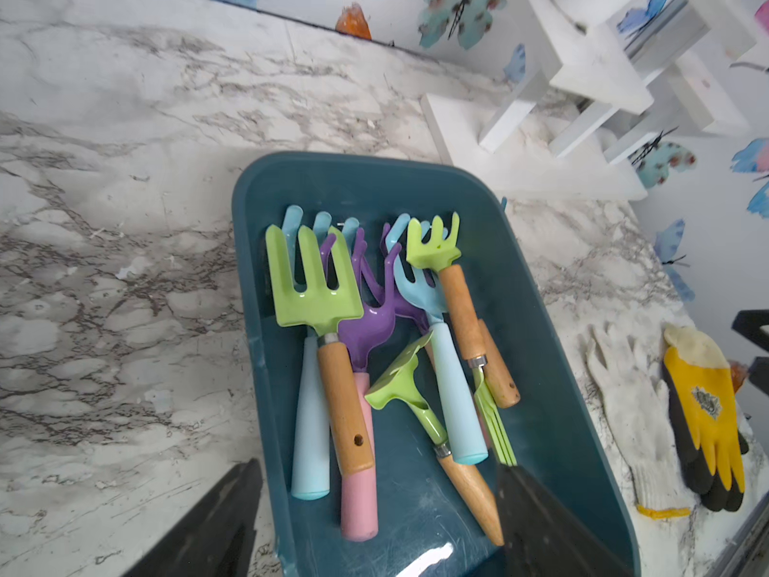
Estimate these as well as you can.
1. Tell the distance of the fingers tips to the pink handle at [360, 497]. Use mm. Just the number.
140
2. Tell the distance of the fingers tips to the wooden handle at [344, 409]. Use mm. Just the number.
117
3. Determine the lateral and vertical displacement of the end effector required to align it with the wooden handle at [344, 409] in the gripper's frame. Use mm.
20 left, then 69 down
